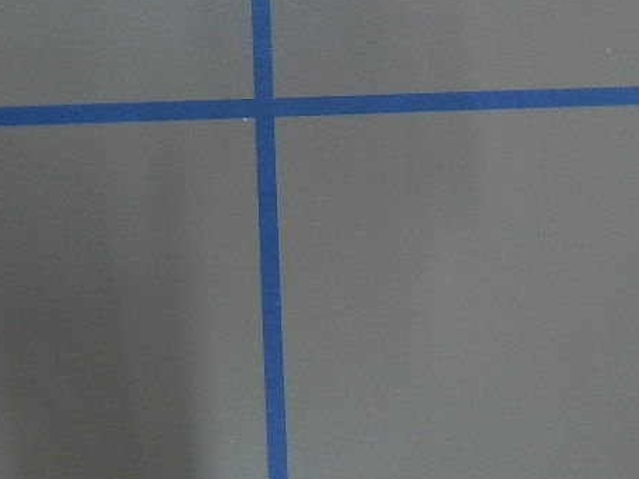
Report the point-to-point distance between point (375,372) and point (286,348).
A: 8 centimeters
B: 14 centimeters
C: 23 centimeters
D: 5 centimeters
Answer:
D
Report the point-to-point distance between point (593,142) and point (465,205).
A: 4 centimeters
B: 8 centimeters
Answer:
B
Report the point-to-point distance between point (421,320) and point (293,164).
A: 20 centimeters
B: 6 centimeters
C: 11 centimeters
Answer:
C
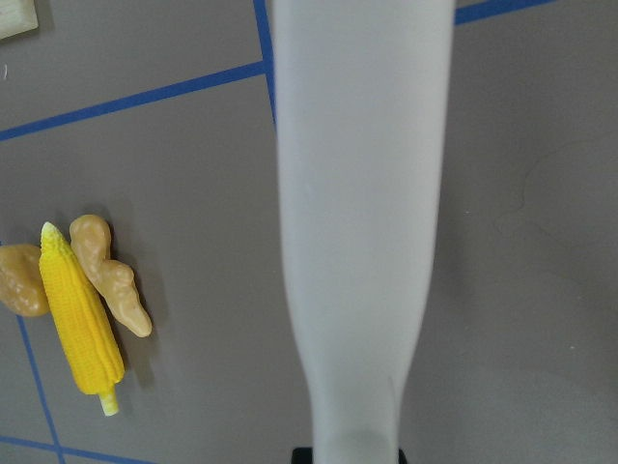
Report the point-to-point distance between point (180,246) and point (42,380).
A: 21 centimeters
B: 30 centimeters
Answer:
B
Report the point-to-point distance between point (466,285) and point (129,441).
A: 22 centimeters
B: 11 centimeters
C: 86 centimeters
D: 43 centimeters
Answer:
D
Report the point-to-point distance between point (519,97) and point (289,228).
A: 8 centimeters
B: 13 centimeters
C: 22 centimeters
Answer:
C
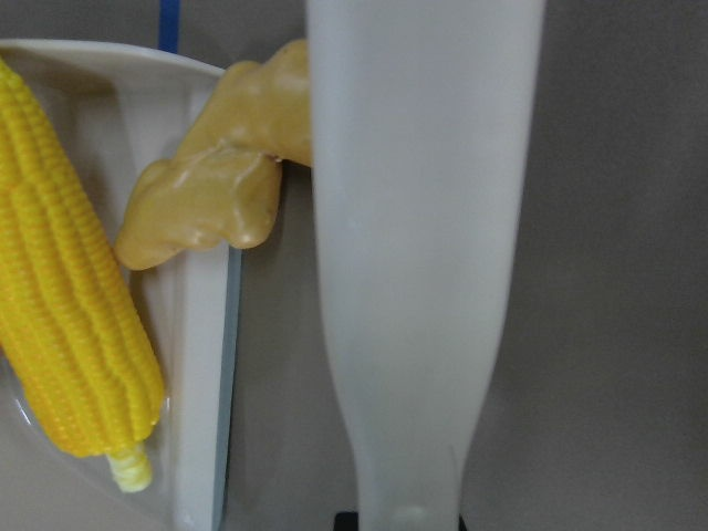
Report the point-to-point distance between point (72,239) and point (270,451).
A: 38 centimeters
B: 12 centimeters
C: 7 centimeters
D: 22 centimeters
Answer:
B
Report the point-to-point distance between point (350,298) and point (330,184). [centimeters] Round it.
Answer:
3 centimeters
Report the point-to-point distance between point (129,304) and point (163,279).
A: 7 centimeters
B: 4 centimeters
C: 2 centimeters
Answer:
C
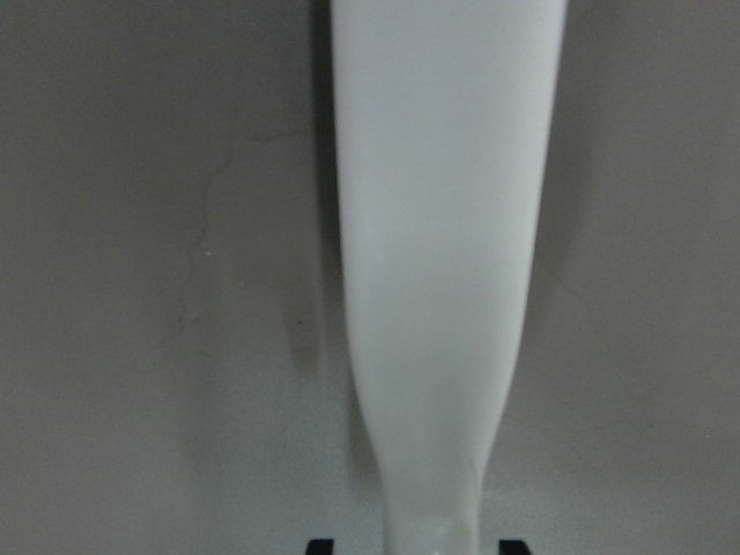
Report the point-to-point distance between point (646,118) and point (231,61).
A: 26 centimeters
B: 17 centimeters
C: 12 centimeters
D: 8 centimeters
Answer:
C
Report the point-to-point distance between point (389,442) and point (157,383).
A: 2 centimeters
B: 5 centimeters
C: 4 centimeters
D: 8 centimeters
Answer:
D
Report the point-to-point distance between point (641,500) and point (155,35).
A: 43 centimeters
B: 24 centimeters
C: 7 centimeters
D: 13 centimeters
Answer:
B
